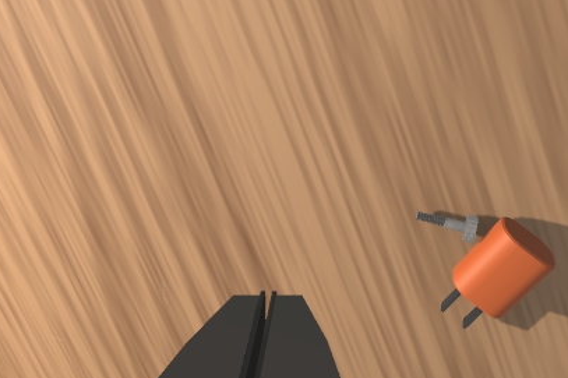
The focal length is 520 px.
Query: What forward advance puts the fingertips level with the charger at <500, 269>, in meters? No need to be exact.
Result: Close to 0.12 meters.
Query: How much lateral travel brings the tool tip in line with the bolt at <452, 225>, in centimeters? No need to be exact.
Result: About 7 centimeters right.
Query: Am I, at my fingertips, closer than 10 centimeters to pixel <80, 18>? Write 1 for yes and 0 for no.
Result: 0
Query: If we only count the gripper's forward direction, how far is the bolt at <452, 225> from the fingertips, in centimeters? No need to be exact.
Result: About 13 centimeters along the axis.
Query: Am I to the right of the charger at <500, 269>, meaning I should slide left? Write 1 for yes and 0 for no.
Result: 0
